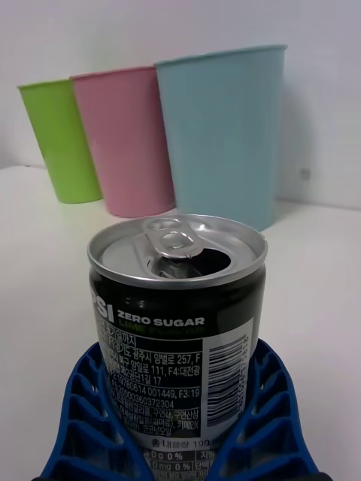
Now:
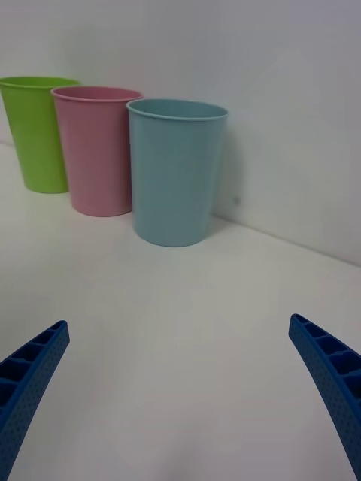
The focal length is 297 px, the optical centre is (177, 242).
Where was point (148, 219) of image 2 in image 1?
[196, 205]
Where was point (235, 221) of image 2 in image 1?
[306, 201]
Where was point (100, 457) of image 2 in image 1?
out of view
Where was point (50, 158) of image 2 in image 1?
[78, 161]
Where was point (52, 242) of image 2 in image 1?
[83, 248]
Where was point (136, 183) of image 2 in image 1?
[176, 161]
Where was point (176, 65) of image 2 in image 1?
[208, 21]
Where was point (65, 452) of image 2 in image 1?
out of view
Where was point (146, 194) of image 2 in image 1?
[190, 172]
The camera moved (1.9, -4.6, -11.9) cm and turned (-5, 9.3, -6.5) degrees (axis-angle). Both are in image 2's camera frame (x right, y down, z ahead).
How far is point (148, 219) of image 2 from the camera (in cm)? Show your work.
Same point in image 1: (196, 205)
Lens distortion: small
With the camera's turn undone = (196, 205) rotated by (5, -9.3, 6.5) degrees = (153, 178)
Parallax in y = 178 − 219 = -41 px
Pixels from centre = 178 − 242 = -64 px
Depth = (focal length × move down − pixels from centre × move ahead) / parallax = (297 × (-4.6) − (-64) × (-11.9)) / (-41) = (-1366.2 − 761.6) / (-41) = -2127.8 / (-41) = 51.9 cm
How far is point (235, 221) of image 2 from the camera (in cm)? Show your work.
Same point in image 1: (306, 201)
Lens distortion: small
With the camera's turn undone = (306, 201) rotated by (5, -9.3, 6.5) degrees = (258, 189)
Parallax in y = 189 − 221 = -32 px
Pixels from centre = 189 − 242 = -53 px
Depth = (focal length × move down − pixels from centre × move ahead) / parallax = (297 × (-4.6) − (-53) × (-11.9)) / (-32) = (-1366.2 − 630.7) / (-32) = -1996.9 / (-32) = 62.4 cm
